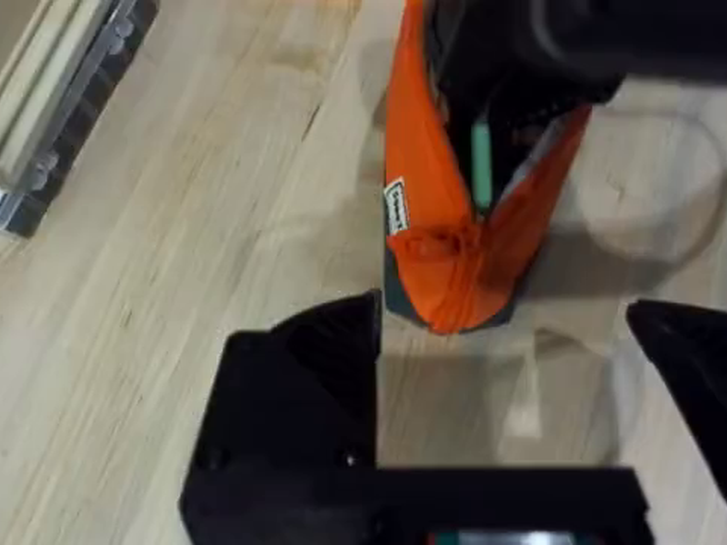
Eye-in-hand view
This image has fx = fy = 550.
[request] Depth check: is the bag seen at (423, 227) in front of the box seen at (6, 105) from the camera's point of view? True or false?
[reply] True
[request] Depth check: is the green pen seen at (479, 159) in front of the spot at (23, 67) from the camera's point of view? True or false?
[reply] True
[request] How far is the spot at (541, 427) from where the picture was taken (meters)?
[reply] 0.320 m
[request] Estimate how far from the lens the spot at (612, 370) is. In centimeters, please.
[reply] 32.7 cm
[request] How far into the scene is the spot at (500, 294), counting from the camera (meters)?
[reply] 0.298 m
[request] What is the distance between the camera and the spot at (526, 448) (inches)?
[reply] 12.5 in
